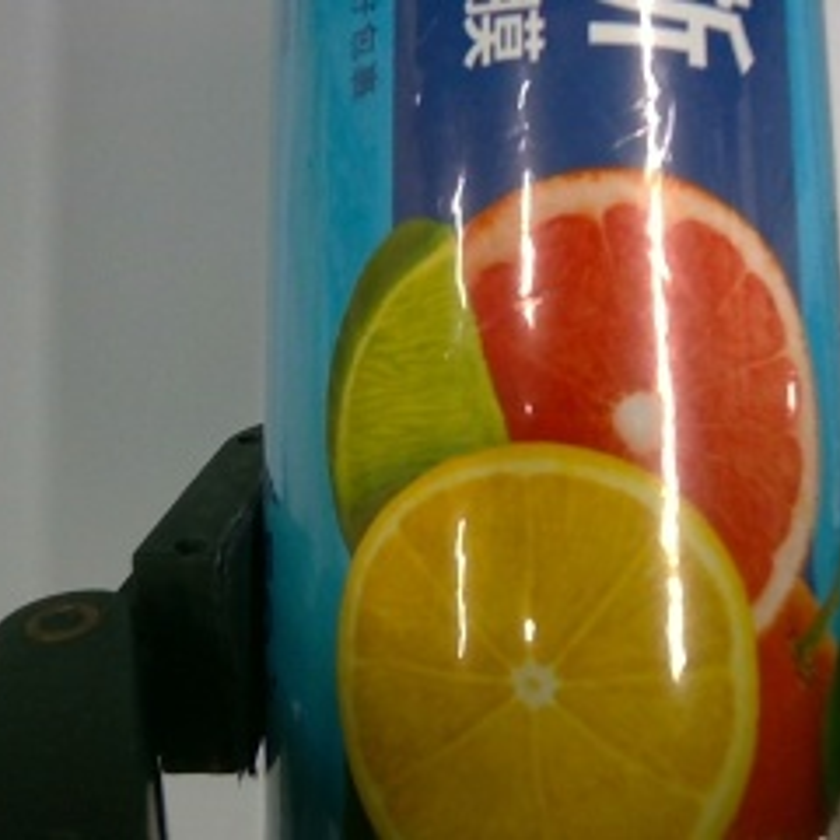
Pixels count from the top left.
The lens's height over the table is 24 cm.
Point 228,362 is 0 cm above the table.
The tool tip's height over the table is 14 cm.
